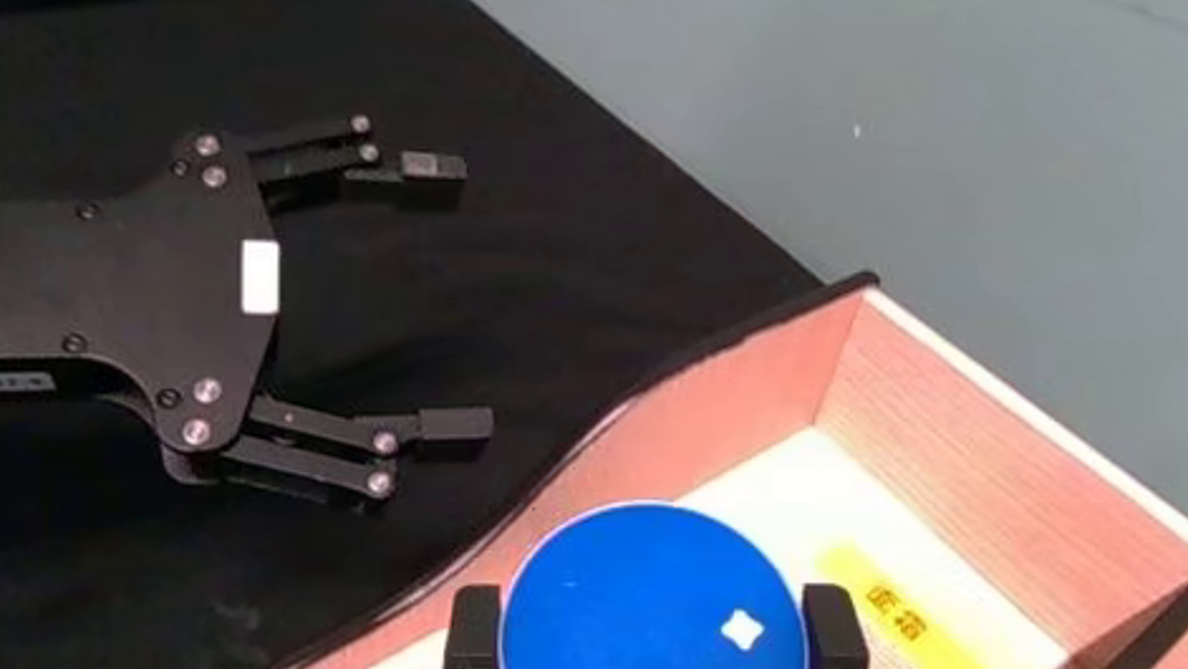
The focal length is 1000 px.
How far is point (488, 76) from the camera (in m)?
0.63
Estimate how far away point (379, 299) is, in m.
0.45
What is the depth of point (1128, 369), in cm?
39.5
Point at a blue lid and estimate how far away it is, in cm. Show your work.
Position in the image: (652, 650)
Opposite edges: (503, 651), (805, 651)
Apparent size = 805 − 503 = 302 px
True size ≈ 4.6 cm
Depth = focal length × true size / apparent size = 1000 × 4.6 / 302 = 15.2 cm
